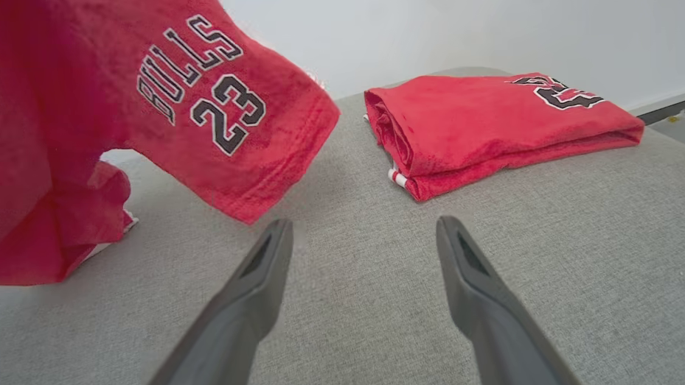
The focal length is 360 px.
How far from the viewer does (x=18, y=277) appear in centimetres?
24.0

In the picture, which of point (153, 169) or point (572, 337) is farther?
point (153, 169)

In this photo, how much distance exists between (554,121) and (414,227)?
14.6cm

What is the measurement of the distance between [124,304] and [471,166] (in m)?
0.261

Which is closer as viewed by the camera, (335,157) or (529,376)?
(529,376)

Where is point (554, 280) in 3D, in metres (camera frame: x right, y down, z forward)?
(0.123, 0.050, 0.194)

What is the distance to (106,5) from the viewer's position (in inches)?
6.95

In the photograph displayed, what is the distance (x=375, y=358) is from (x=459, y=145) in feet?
0.535

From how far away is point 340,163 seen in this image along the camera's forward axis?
1.089 ft

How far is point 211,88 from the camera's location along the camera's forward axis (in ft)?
0.651

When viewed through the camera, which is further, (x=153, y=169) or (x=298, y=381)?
(x=153, y=169)

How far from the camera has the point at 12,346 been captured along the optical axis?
23.9 centimetres

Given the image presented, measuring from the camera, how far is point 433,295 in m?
0.204

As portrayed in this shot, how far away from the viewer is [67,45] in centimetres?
18.9

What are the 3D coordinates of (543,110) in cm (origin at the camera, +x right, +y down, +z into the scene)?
(16.8, -7.0, 29.2)

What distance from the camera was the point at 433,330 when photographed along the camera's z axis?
18.8 cm

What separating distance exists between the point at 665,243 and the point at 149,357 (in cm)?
31.6
